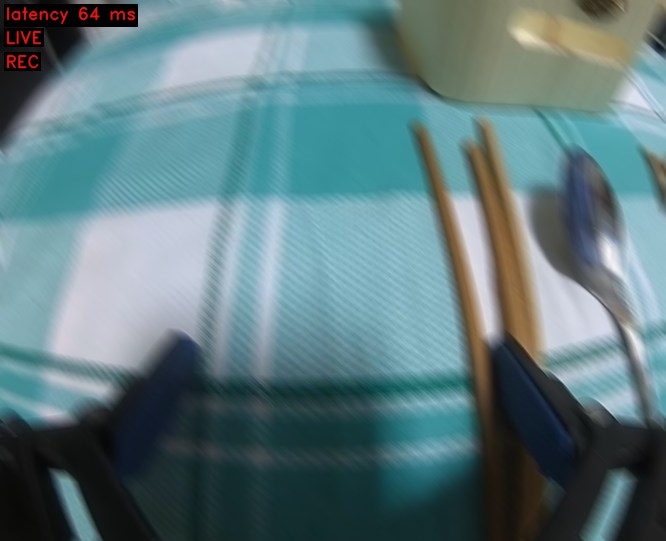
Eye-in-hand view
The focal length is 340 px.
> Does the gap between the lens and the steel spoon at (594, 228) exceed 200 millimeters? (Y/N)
N.
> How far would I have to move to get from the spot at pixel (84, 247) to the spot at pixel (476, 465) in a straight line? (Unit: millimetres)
187
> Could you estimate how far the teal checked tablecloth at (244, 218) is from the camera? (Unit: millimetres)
139
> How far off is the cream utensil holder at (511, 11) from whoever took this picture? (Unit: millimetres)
113
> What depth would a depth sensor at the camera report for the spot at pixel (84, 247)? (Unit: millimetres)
136
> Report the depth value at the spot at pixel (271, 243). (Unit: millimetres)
133
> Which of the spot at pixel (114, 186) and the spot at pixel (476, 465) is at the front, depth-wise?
spot at pixel (476, 465)
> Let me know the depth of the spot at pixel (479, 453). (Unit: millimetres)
95
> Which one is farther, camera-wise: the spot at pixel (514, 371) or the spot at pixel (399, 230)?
spot at pixel (399, 230)
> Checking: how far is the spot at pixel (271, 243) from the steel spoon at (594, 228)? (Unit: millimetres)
130
